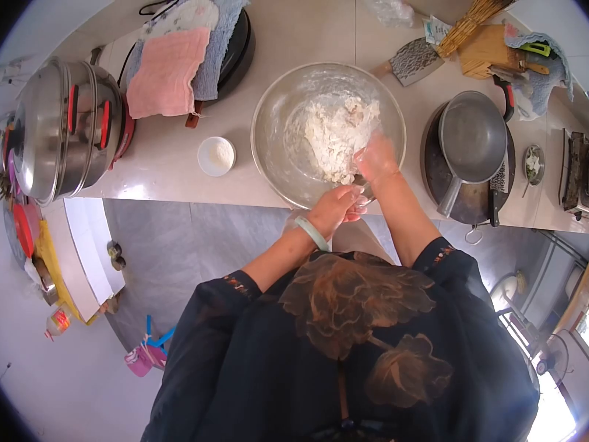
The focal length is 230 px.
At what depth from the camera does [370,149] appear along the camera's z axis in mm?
335

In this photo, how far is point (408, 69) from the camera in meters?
0.396

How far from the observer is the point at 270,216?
1291mm

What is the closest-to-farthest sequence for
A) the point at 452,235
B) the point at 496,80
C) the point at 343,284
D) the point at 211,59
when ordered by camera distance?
1. the point at 343,284
2. the point at 211,59
3. the point at 496,80
4. the point at 452,235

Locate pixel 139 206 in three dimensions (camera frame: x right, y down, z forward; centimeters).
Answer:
(-104.5, -9.2, 126.7)

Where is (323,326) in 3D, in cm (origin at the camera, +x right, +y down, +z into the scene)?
(2.7, 10.2, 20.0)

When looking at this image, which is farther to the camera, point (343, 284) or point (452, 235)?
point (452, 235)

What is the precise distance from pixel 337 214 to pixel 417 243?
0.450ft

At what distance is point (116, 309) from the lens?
128.5 centimetres

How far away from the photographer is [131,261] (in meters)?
1.437

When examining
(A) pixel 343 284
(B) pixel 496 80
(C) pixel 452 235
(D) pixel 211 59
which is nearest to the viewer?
(A) pixel 343 284

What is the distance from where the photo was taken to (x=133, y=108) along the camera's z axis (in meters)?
0.330

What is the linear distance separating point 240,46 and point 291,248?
387 mm

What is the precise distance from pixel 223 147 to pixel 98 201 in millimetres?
1534

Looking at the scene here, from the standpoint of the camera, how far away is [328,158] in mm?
454

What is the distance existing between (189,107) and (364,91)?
356 millimetres

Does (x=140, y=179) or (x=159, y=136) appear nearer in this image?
(x=159, y=136)

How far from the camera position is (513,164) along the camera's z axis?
389 millimetres

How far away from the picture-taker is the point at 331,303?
224 millimetres

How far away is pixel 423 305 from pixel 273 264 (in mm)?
224

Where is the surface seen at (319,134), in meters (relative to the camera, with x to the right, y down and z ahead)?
(0.051, -0.176, 0.437)

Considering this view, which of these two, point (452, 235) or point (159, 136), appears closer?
point (159, 136)

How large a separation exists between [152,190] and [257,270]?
462mm
